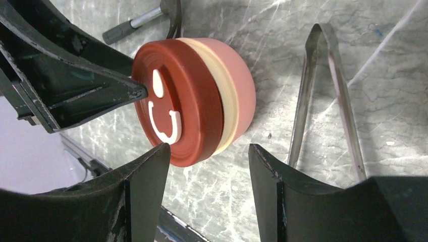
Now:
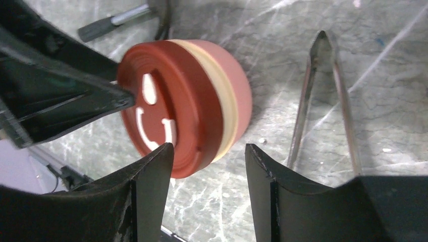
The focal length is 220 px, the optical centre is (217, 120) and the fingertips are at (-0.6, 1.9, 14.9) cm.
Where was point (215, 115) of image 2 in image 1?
[215, 109]
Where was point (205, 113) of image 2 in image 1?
[205, 106]
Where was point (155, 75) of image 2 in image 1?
[163, 71]
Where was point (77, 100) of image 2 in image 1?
[97, 91]
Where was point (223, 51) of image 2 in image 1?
[228, 48]
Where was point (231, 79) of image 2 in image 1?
[233, 74]
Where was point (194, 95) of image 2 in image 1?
[195, 89]
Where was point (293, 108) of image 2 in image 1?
[295, 101]
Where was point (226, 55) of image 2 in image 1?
[230, 52]
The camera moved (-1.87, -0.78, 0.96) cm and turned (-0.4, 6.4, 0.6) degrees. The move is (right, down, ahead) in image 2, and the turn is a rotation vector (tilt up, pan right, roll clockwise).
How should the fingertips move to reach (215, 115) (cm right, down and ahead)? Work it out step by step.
Match in image 1: (215, 109)
Lens distortion: small
Without the rotation = (215, 109) rotated by (0.4, -6.4, -0.6) degrees = (190, 108)
Disparity in x = 190 - 215 = -25 px
Pixels from centre = 190 - 217 = -27 px
Depth = (focal length * move right - pixels from centre * move ahead) / disparity = (220 * (-1.87) - (-27) * 0.96) / (-25) = (-411.4 - (-25.92)) / (-25) = -385.48 / (-25) = 15.4 cm
Right of the camera = (x - centre x) * depth / focal length = (215 - 217) * 15.4 / 220 = -0.1 cm
Down from the camera = (y - centre y) * depth / focal length = (115 - 120) * 15.4 / 220 = -0.3 cm
From the fingertips = (right, down, depth) - fingertips = (-0.1, -0.3, 15.4) - (-0.6, 1.9, 14.9) = (0.5, -2.2, 0.5) cm
Would the fingertips close on that exact spot? no
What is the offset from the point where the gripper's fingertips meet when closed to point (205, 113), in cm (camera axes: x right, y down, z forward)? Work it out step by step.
Match in image 1: (205, 106)
Lens distortion: small
Without the rotation = (205, 106) rotated by (0.4, -6.4, -0.6) degrees = (180, 105)
Disparity in x = 180 - 205 = -25 px
Pixels from centre = 180 - 217 = -37 px
Depth = (focal length * move right - pixels from centre * move ahead) / disparity = (220 * (-1.87) - (-37) * 0.96) / (-25) = (-411.4 - (-35.52)) / (-25) = -375.88 / (-25) = 15.0 cm
Right of the camera = (x - centre x) * depth / focal length = (205 - 217) * 15.0 / 220 = -0.8 cm
Down from the camera = (y - centre y) * depth / focal length = (113 - 120) * 15.0 / 220 = -0.5 cm
From the fingertips = (right, down, depth) - fingertips = (-0.8, -0.5, 15.0) - (-0.6, 1.9, 14.9) = (-0.2, -2.4, 0.1) cm
Would the fingertips close on that exact spot? no
